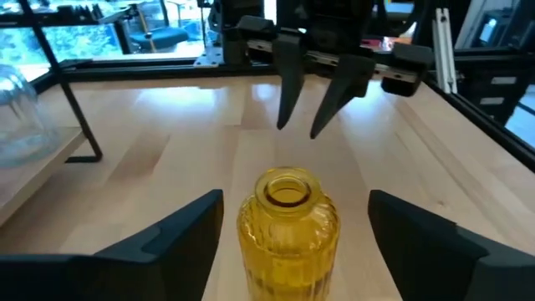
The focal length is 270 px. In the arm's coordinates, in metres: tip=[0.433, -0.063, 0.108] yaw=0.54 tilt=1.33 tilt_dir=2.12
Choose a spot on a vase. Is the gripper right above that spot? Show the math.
Vase: pixel (287, 226)
Where the gripper would land: (293, 233)
Error right in the image ~ -0.003 m
Error up in the image ~ 0.003 m
Image right, in the arm's axes = (cos(yaw), sin(yaw)) = (cos(0.54), sin(0.54)) = (0.858, 0.514)
Image up, in the arm's axes = (-sin(yaw), cos(yaw)) = (-0.514, 0.858)
Move = error right * image right + error up * image up = -0.003 * (0.858, 0.514) + 0.003 * (-0.514, 0.858) = (-0.004, 0.001) m
Target = tip + move = (0.433, -0.063) + (-0.004, 0.001) = (0.429, -0.062) m
Length of the move = sqrt((-0.004)**2 + 0.001**2) = 0.004 m
Lined up (within 0.02 m)? 0.004 < 0.02, so yes
